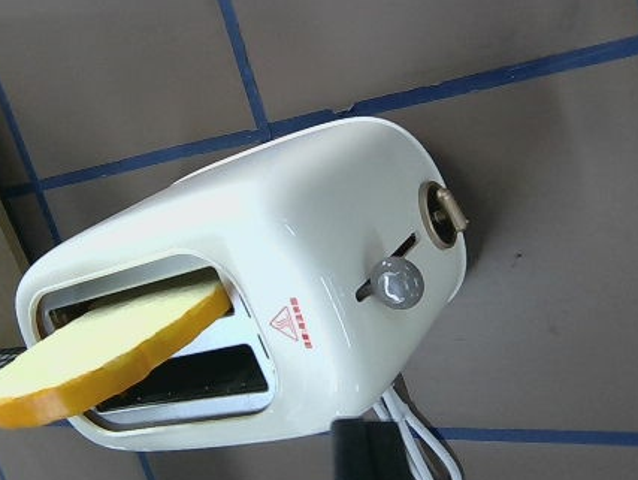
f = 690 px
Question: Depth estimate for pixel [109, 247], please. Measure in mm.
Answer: about 344 mm

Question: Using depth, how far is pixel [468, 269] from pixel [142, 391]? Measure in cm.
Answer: about 21.1 cm

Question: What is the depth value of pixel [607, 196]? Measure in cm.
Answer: about 38.7 cm

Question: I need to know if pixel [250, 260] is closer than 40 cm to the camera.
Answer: yes

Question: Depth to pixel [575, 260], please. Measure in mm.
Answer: about 409 mm

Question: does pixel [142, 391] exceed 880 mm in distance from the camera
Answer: no

